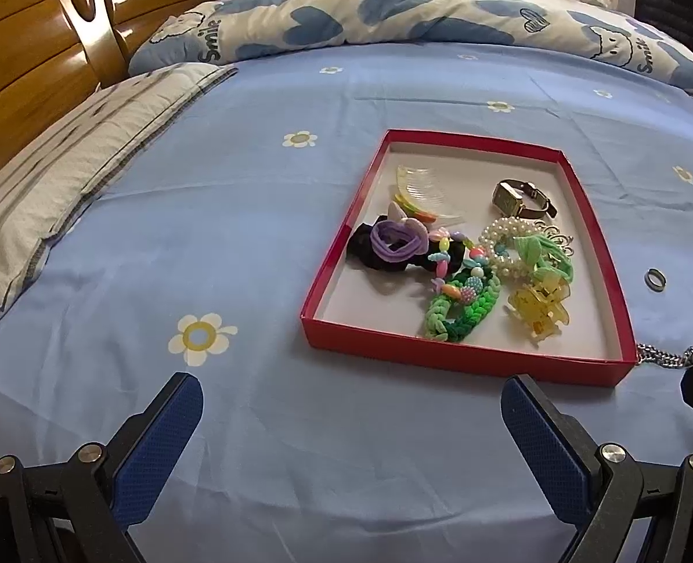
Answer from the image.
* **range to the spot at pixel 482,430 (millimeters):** 175
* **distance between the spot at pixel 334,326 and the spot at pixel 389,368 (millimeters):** 42
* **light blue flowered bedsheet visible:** Yes
